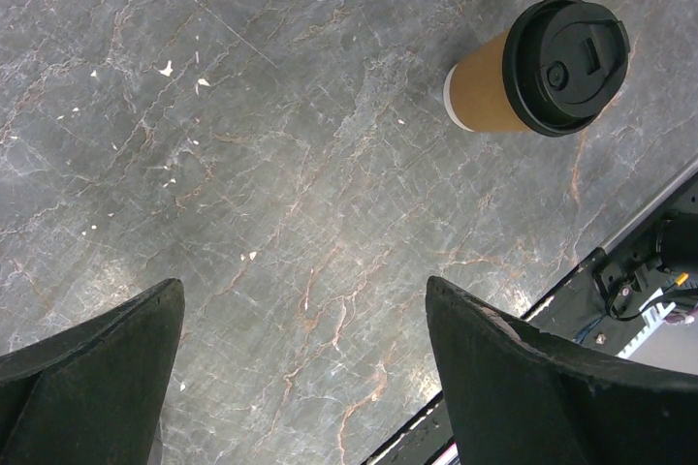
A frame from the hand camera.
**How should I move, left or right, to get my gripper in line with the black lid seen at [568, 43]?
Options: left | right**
right

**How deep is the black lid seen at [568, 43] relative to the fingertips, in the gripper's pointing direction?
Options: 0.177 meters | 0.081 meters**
0.177 meters

